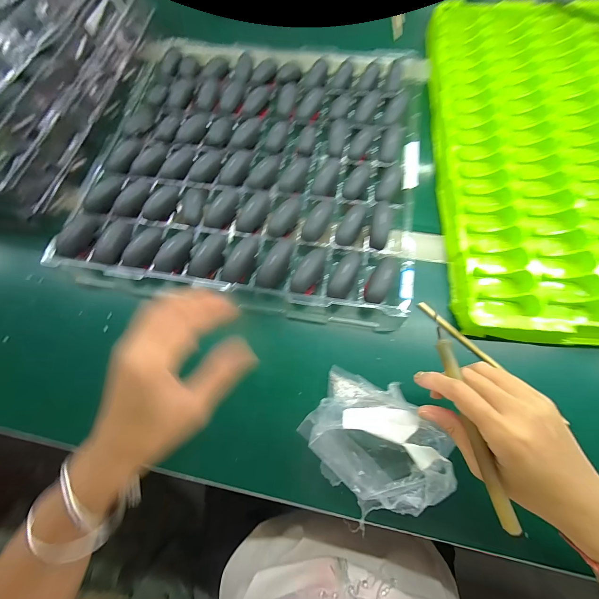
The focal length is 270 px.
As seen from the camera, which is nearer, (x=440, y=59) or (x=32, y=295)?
(x=32, y=295)

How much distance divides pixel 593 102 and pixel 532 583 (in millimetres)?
1207

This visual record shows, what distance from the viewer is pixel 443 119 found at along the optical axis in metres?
0.41

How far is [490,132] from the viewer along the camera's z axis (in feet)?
1.31

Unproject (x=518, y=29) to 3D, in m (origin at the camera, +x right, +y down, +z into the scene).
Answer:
(0.366, -0.452, 0.457)

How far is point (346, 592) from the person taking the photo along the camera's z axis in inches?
10.48

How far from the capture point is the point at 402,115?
1.333ft

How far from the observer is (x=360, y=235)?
35.8cm

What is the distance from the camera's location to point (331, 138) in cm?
38.6

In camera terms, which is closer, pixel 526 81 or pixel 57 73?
pixel 57 73

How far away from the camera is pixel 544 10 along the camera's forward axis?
0.46 meters

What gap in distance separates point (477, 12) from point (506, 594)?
1.47 metres

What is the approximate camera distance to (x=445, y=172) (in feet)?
1.26

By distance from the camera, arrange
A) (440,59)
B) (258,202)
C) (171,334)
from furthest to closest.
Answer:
(440,59)
(258,202)
(171,334)

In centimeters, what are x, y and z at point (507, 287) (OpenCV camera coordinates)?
(26.2, -1.5, 34.5)

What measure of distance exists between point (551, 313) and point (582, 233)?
0.10m

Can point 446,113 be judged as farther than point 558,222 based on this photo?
Yes

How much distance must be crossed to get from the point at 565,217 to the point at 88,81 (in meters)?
0.69

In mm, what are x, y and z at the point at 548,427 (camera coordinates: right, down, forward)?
(178, 91, 196)

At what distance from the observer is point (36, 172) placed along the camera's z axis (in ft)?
1.23

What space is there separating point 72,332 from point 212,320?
1.177 feet

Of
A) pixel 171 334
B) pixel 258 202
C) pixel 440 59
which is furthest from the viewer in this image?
pixel 440 59

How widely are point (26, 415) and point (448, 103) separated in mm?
780
